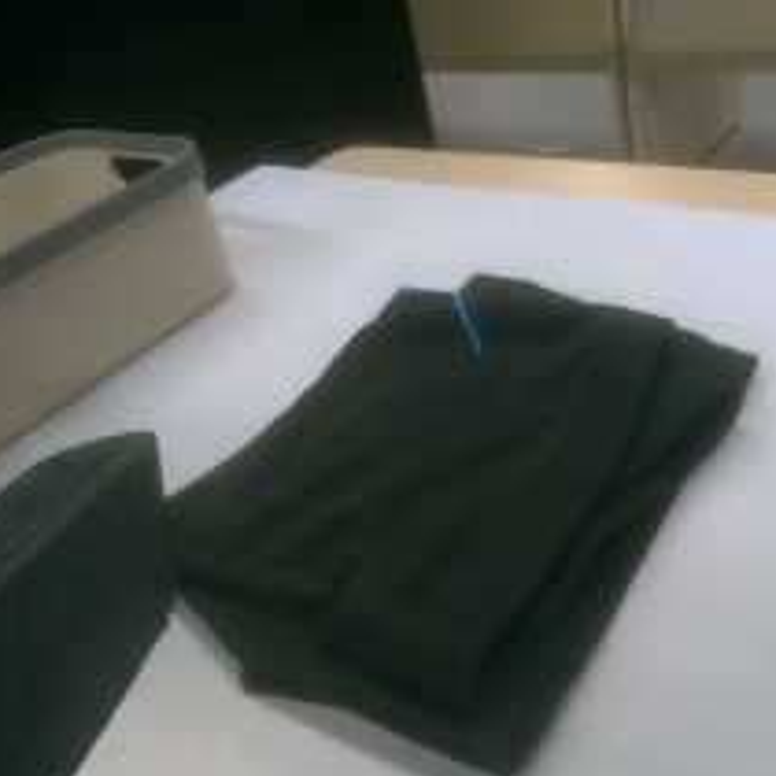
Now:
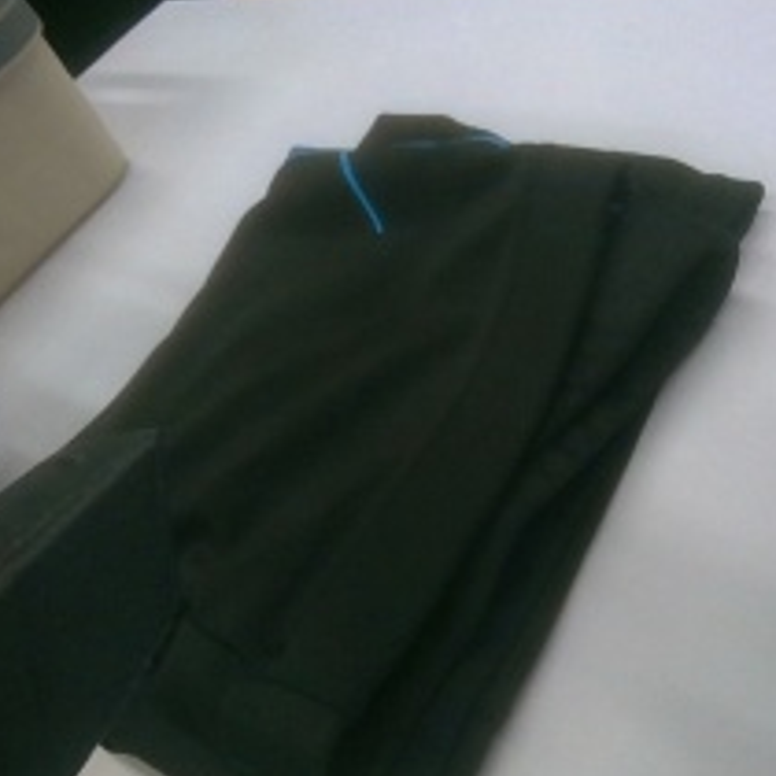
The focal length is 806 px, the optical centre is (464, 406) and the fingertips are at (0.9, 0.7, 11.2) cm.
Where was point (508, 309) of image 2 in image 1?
[586, 409]
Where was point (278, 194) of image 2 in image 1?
[390, 317]
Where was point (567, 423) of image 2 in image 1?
[626, 486]
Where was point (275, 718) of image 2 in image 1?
[441, 632]
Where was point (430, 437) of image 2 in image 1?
[532, 481]
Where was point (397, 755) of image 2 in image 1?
[512, 679]
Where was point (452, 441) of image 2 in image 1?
[549, 485]
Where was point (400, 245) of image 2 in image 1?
[495, 362]
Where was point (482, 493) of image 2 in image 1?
[571, 519]
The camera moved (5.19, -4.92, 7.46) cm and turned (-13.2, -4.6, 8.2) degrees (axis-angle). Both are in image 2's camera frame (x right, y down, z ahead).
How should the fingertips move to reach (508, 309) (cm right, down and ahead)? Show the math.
Match in image 1: (586, 409)
Lens distortion: small
Without the rotation = (586, 409) rotated by (13.2, 4.6, -8.2) degrees = (643, 196)
Disparity in x = 643 - 508 = 135 px
Pixels from centre = 643 - 464 = 179 px
Depth = (focal length · move right - pixels from centre · move ahead) / disparity = (806 · 5.19 - 179 · 7.46) / 135 = (4183.14 - 1335.34) / 135 = 2847.8 / 135 = 21.1 cm
Right of the camera = (x - centre x) · depth / focal length = (508 - 464) · 21.1 / 806 = 1.2 cm
Down from the camera = (y - centre y) · depth / focal length = (309 - 406) · 21.1 / 806 = -2.5 cm
From the fingertips = (right, down, depth) - fingertips = (1.2, -2.5, 21.1) - (0.9, 0.7, 11.2) = (0.3, -3.2, 9.9) cm
If I closed now, would that point be between the fingertips? no
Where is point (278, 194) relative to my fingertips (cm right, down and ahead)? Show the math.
Match in image 1: (390, 317)
Lens distortion: small
Without the rotation = (390, 317) rotated by (13.2, 4.6, -8.2) degrees = (427, 130)
Disparity in x = 427 - 278 = 149 px
Pixels from centre = 427 - 464 = -37 px
Depth = (focal length · move right - pixels from centre · move ahead) / disparity = (806 · 5.19 - (-37) · 7.46) / 149 = (4183.14 - (-276.02)) / 149 = 4459.16 / 149 = 29.9 cm
Right of the camera = (x - centre x) · depth / focal length = (278 - 464) · 29.9 / 806 = -6.9 cm
Down from the camera = (y - centre y) · depth / focal length = (194 - 406) · 29.9 / 806 = -7.9 cm
From the fingertips = (right, down, depth) - fingertips = (-6.9, -7.9, 29.9) - (0.9, 0.7, 11.2) = (-7.8, -8.6, 18.7) cm
If I closed now, would that point be between the fingertips? no
